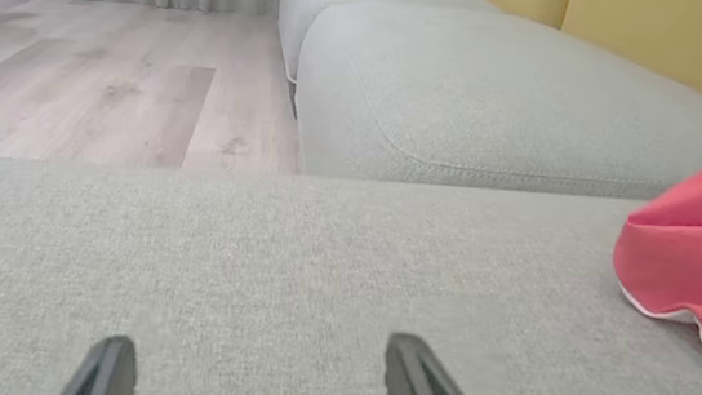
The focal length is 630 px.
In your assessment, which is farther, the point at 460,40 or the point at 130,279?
the point at 460,40

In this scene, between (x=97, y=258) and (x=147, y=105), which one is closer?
(x=97, y=258)

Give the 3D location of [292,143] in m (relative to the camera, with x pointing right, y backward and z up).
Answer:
(-0.154, -1.672, 0.135)

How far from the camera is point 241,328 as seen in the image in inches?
9.73

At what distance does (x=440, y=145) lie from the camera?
0.662 m

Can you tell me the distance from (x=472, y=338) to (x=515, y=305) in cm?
3.8

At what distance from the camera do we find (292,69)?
6.083 ft

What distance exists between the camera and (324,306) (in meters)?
0.270

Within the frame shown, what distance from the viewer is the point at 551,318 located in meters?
0.286

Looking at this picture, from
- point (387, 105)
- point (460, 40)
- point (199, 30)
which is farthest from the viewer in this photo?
point (199, 30)

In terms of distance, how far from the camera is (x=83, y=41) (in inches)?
99.48

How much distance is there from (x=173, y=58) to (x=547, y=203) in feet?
7.163

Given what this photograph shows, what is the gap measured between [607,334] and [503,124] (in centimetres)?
44.6

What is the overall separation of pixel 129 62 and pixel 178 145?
895 mm

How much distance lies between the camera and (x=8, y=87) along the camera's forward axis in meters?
1.834

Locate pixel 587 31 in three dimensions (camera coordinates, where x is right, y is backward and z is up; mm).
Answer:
(518, -1566, 359)

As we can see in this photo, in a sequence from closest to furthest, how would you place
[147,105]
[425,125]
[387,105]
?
[425,125] → [387,105] → [147,105]

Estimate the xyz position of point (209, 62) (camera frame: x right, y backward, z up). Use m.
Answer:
(-0.533, -2.433, 0.503)

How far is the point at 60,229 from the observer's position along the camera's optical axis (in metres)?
0.311

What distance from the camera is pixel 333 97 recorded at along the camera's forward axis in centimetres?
100.1

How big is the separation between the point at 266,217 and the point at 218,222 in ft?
0.092

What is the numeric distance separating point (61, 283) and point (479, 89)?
62.6 centimetres

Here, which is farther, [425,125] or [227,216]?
[425,125]
